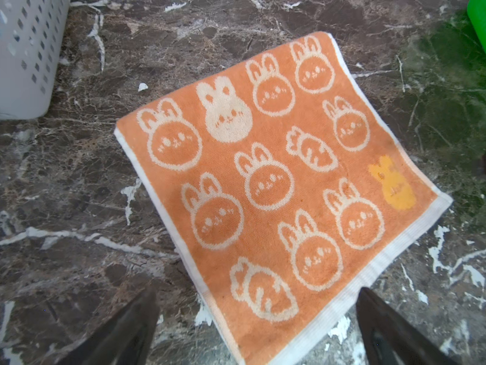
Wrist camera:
What about the orange towel at [292, 195], within 72mm of the jaw tips? Write 1 for yes and 0 for no.
0
What about the white basket at [16, 28], within 500mm of the jaw tips? Write 1 for yes and 0 for no.
1
